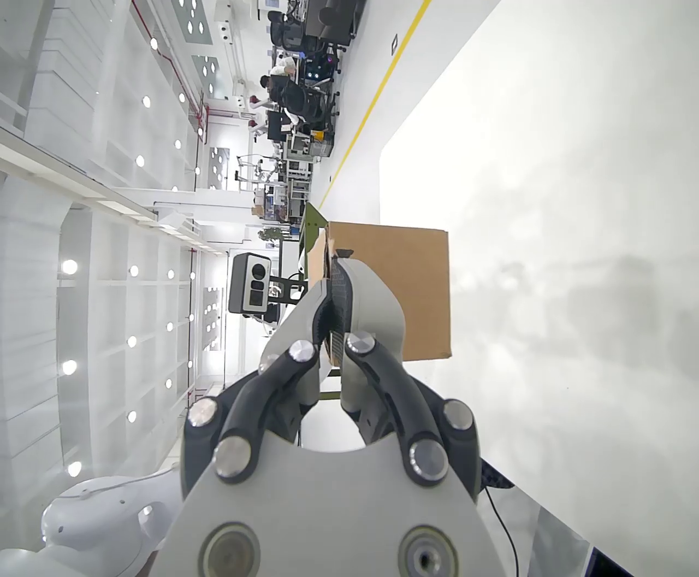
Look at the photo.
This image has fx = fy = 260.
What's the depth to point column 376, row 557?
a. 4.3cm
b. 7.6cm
a
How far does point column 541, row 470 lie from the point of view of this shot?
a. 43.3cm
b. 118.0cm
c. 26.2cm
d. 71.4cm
c
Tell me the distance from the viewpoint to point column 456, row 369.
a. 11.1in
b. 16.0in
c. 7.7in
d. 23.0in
b
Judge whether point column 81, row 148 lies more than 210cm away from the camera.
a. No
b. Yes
b
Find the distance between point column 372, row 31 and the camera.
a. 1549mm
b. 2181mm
b
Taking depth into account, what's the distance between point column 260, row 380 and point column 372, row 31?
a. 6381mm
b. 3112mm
b
